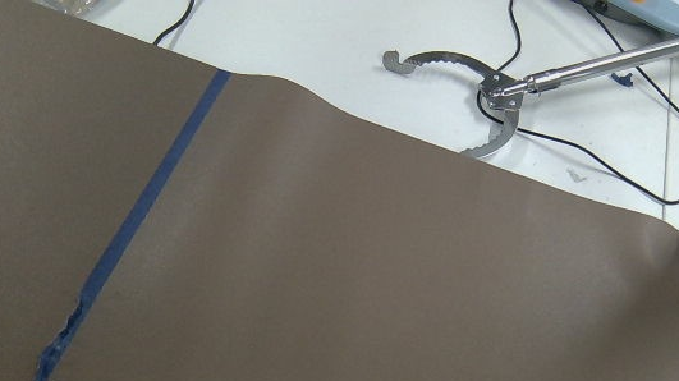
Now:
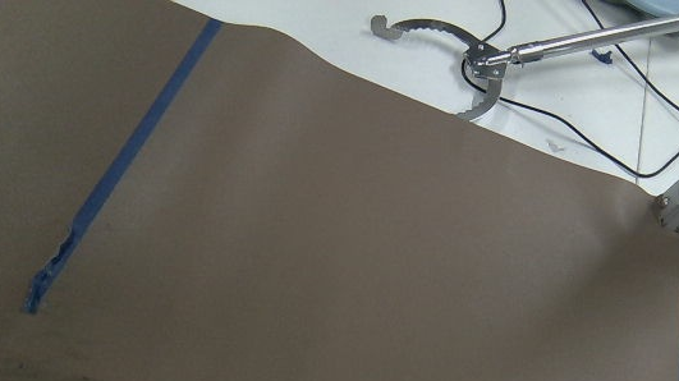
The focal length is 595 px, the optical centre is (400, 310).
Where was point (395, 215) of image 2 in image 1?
[412, 267]
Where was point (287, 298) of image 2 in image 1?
[301, 362]
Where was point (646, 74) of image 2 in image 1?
[669, 95]
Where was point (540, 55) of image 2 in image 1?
[557, 83]
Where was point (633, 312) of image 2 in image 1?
[667, 360]
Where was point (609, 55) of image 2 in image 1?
[629, 78]
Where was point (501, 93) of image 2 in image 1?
[519, 124]
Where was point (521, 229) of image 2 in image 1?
[544, 275]
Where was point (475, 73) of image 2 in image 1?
[491, 104]
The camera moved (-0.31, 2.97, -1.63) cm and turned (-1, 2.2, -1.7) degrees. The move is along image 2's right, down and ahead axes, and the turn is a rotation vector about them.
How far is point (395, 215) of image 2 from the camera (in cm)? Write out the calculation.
In image 1: (412, 267)
Lens distortion: small
Corrected for the turn = (412, 267) rotated by (1, -2.2, 1.7) degrees = (391, 257)
Shift in y = 257 - 215 = 42 px
Pixels from centre = 257 - 310 = -53 px
Depth = (focal length × move down - pixels from centre × move ahead) / shift = (595 × 2.97 - (-53) × (-1.63)) / 42 = (1767.15 - 86.39) / 42 = 1680.76 / 42 = 40.0 cm
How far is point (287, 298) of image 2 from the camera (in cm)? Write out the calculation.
In image 1: (301, 362)
Lens distortion: small
Corrected for the turn = (301, 362) rotated by (1, -2.2, 1.7) degrees = (276, 349)
Shift in y = 349 - 298 = 51 px
Pixels from centre = 349 - 310 = 39 px
Depth = (focal length × move down - pixels from centre × move ahead) / shift = (595 × 2.97 - 39 × (-1.63)) / 51 = (1767.15 - (-63.57)) / 51 = 1830.72 / 51 = 35.9 cm
